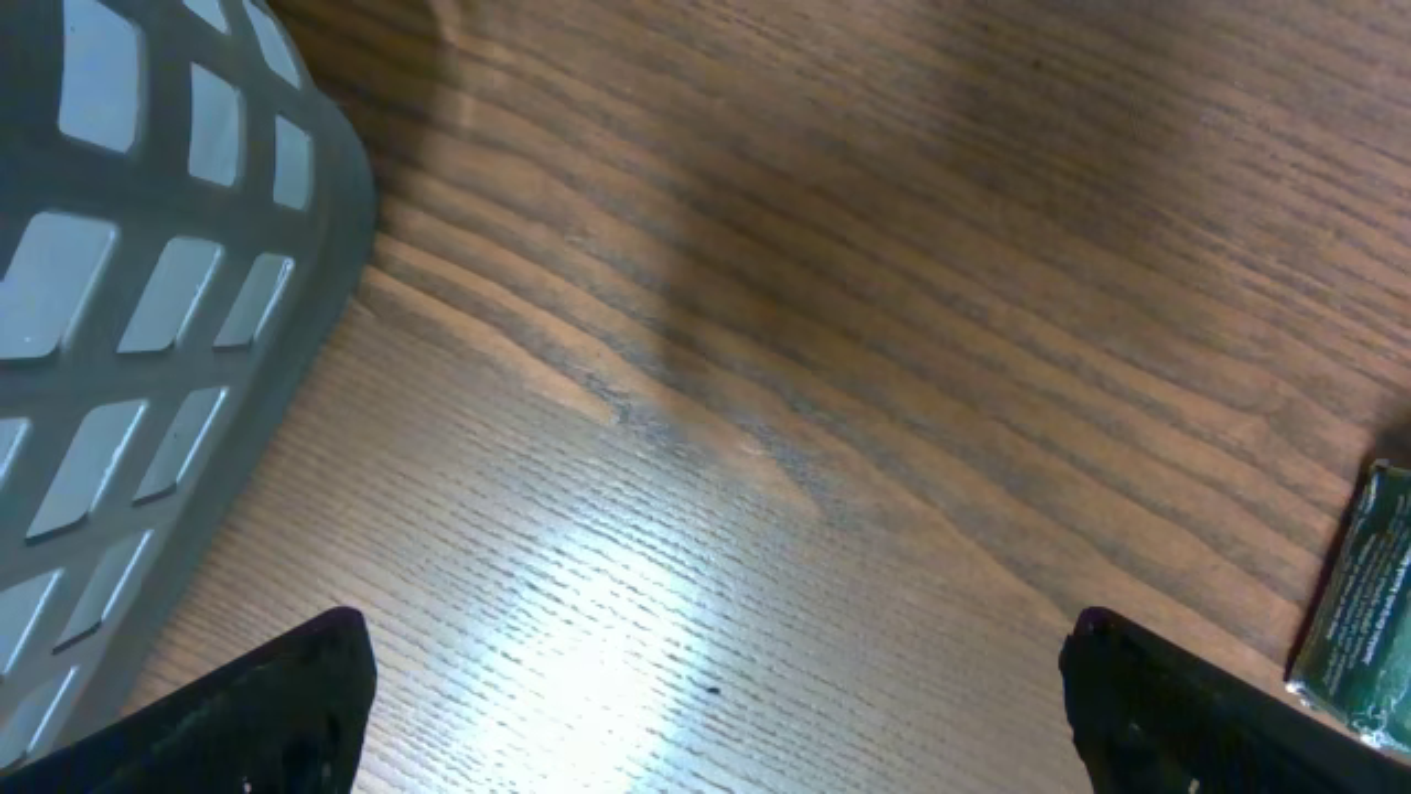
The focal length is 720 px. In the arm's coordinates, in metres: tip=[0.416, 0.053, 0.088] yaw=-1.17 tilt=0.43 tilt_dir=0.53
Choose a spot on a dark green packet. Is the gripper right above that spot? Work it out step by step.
Dark green packet: pixel (1350, 676)
Spot straight below the gripper: (731, 512)
Offset right in the image ≈ 0.151 m
Offset up in the image ≈ -0.035 m
Image right, in the arm's axes = (cos(yaw), sin(yaw)) = (cos(-1.17), sin(-1.17)) = (0.390, -0.921)
Image up, in the arm's axes = (-sin(yaw), cos(yaw)) = (0.921, 0.390)
Move = offset right × image right + offset up × image up = 0.151 × (0.390, -0.921) + (-0.035) × (0.921, 0.390) = (0.027, -0.153) m
New position = tip + move = (0.416, 0.053) + (0.027, -0.153) = (0.443, -0.100) m
Length of the move = √(0.027² + (-0.153)²) = 0.155 m
Lined up (within 0.02 m)? 0.155 ≥ 0.02, so no
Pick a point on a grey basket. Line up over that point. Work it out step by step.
Grey basket: pixel (188, 179)
Spot straight below the gripper: (731, 512)
Offset right in the image ≈ -0.089 m
Offset up in the image ≈ 0.069 m
Image right, in the arm's axes = (cos(yaw), sin(yaw)) = (cos(-1.17), sin(-1.17)) = (0.390, -0.921)
Image up, in the arm's axes = (-sin(yaw), cos(yaw)) = (0.921, 0.390)
Move = offset right × image right + offset up × image up = -0.089 × (0.390, -0.921) + 0.069 × (0.921, 0.390) = (0.029, 0.109) m
New position = tip + move = (0.416, 0.053) + (0.029, 0.109) = (0.445, 0.162) m
Length of the move = √(0.029² + 0.109²) = 0.113 m
Lined up before moving (within 0.02 m)? 0.113 ≥ 0.02, so no
